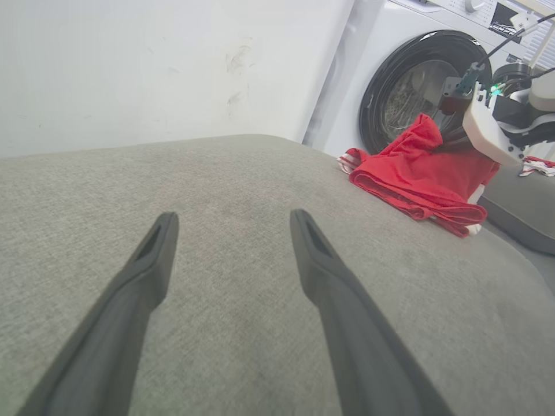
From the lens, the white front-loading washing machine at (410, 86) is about 0.97 meters away.
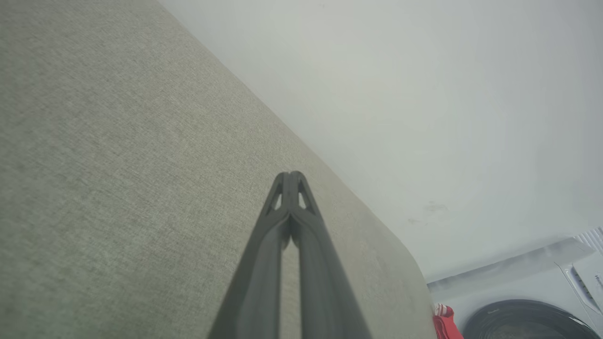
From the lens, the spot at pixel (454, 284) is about 1.08 meters away.
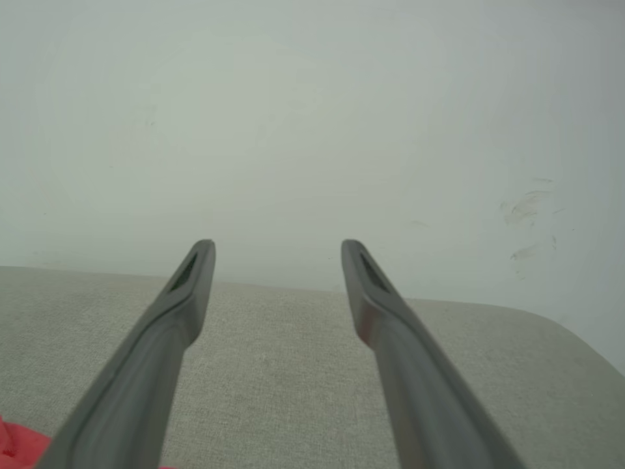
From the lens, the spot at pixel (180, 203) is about 0.67 meters away.
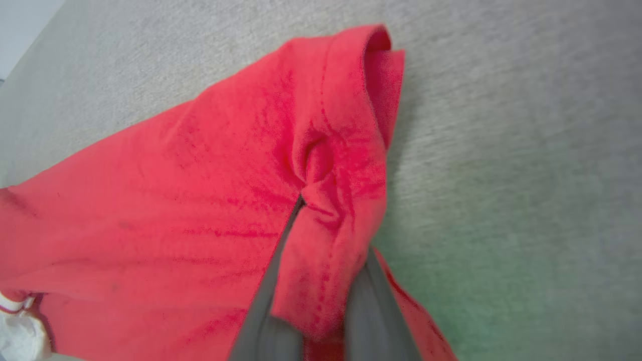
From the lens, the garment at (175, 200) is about 0.13 meters away.
